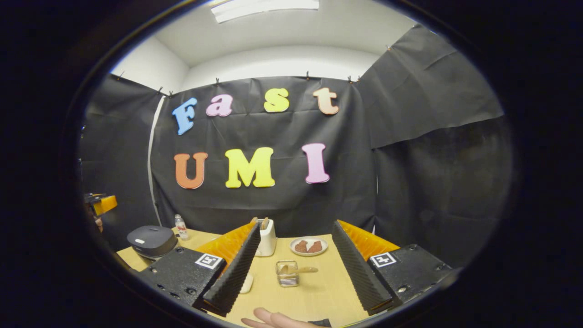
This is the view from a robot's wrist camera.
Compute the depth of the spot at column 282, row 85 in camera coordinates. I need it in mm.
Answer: approx. 1157 millimeters
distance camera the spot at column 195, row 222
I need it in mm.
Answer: approx. 859 millimeters
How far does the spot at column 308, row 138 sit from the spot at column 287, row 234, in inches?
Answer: approx. 31.9 inches
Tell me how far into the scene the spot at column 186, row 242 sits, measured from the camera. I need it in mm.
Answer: approx. 588 millimeters
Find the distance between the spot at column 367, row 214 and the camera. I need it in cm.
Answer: approx. 94.5 centimeters
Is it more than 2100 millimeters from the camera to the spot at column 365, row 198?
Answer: nope
